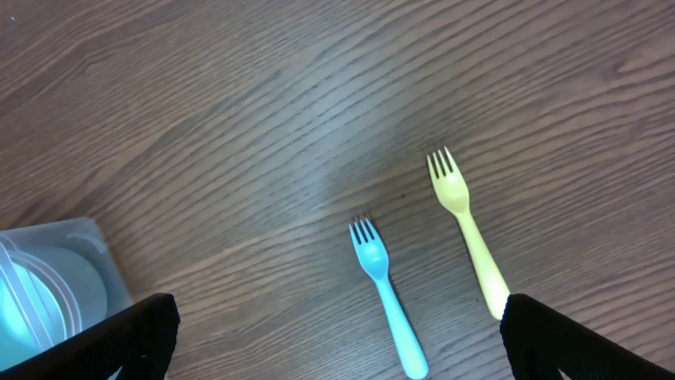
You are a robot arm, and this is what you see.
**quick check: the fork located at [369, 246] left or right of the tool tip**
Right, I think.

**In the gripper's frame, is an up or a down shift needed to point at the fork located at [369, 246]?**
Move the gripper down.

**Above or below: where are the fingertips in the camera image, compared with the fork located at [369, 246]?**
In the camera image, the fingertips are below the fork located at [369, 246].

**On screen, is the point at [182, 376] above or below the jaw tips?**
In the image, the point at [182, 376] is below the jaw tips.

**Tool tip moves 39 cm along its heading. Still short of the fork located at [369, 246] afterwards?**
No.

